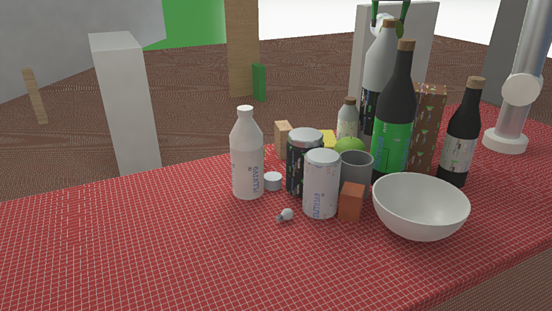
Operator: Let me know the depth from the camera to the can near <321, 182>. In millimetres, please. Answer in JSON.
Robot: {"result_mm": 638}
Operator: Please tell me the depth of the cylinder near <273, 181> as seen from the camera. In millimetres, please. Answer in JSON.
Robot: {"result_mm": 755}
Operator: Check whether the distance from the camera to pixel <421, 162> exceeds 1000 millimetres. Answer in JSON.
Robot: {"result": false}
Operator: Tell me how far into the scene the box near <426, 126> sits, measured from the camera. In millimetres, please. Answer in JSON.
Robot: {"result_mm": 759}
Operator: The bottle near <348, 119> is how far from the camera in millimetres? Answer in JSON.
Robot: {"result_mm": 902}
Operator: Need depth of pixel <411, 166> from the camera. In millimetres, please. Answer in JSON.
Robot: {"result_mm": 809}
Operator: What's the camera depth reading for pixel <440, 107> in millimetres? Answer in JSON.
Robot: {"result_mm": 731}
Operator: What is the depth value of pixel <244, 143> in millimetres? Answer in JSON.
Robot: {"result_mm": 677}
